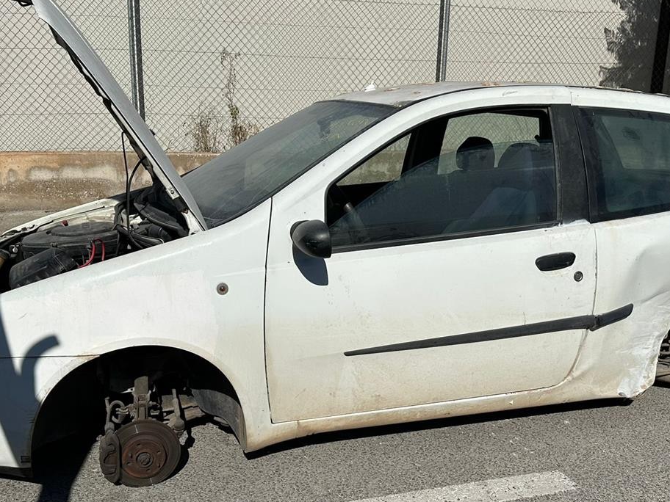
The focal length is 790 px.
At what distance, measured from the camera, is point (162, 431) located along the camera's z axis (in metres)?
3.35

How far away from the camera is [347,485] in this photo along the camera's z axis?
3416mm

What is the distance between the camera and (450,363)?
3.45 meters

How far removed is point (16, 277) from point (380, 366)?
161 cm

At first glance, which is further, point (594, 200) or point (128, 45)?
point (128, 45)

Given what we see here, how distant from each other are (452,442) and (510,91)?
1.70 meters

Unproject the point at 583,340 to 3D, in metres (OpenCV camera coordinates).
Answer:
(1.16, 0.42, 3.63)

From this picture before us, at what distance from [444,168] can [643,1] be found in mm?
9280

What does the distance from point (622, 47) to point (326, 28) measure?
14.5 feet

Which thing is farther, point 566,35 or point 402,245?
point 566,35

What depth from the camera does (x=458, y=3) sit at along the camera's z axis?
10440 mm

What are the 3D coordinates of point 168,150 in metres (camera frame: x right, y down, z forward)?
(-2.08, -1.26, 9.91)

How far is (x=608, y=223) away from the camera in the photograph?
11.9 ft

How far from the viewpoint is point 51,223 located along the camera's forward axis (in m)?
4.26

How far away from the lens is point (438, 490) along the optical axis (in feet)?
11.0

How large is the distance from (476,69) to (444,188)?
7681mm

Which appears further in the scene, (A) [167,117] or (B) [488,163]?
(A) [167,117]

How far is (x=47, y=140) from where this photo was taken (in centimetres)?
942

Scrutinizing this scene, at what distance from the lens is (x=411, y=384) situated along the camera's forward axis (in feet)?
11.3

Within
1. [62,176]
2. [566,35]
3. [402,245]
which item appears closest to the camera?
[402,245]

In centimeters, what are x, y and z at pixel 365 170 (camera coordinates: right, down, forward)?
(14, -37, 360)

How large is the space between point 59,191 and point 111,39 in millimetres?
1894

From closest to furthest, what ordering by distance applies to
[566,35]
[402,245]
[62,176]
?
[402,245], [62,176], [566,35]
